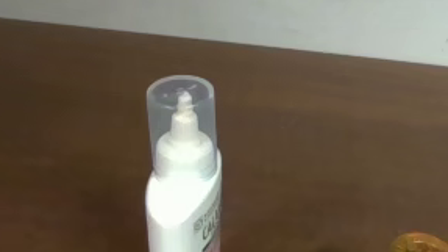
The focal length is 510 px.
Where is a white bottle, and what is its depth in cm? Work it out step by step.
Location: (184, 180)
Opposite edges: (147, 208), (219, 209)
Size in pixels = sqrt((219 - 147)**2 + (209 - 208)**2) = 72 px
Physical size ~ 3.4 cm
Distance = focal length * physical size / size in pixels = 510 * 3.4 / 72 = 24.1 cm
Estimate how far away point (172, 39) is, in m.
0.627
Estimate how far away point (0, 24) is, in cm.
62.1
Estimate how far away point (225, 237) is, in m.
0.342
